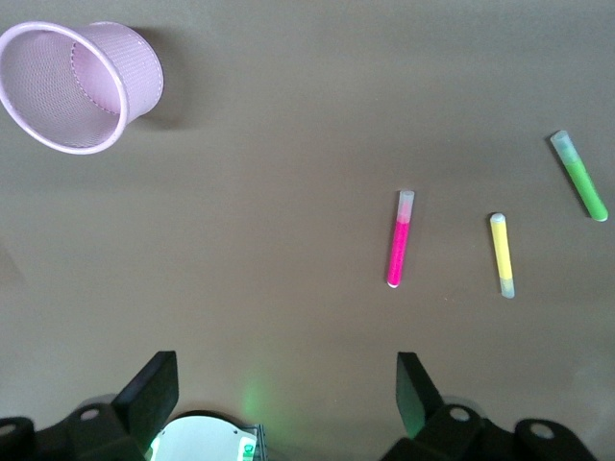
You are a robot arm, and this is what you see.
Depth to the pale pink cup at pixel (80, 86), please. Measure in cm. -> 34.6
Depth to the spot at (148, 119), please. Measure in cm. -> 36.8
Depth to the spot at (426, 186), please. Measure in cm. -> 41.3
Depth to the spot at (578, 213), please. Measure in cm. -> 43.3
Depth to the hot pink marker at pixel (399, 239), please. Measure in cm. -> 43.6
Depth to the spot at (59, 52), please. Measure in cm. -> 30.8
